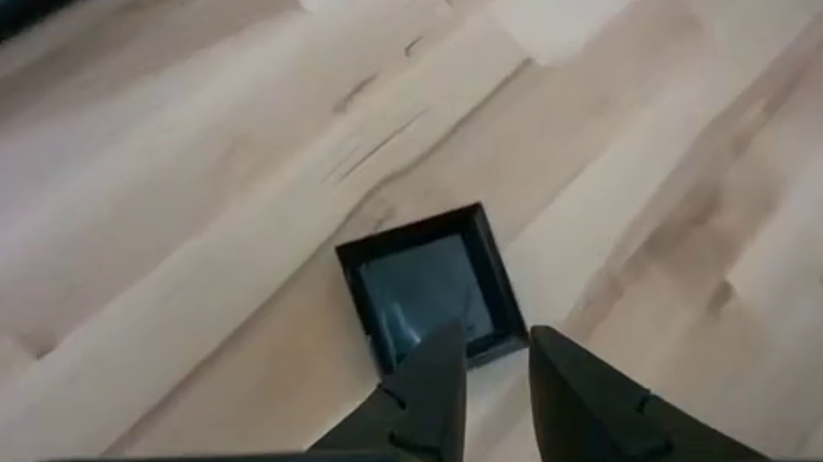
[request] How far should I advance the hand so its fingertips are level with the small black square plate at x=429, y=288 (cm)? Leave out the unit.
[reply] 10.9
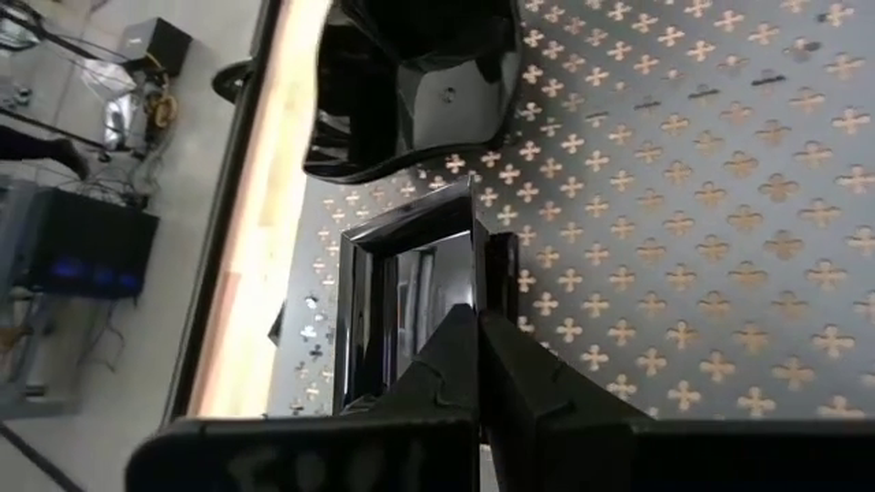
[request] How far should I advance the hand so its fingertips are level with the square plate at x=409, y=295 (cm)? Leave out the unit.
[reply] 4.3
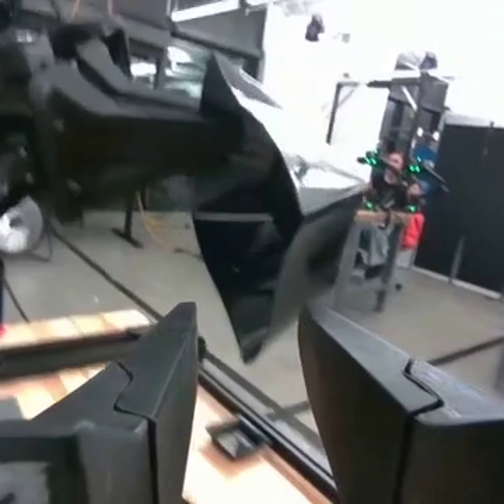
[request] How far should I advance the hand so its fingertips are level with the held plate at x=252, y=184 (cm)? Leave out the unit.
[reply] 6.4
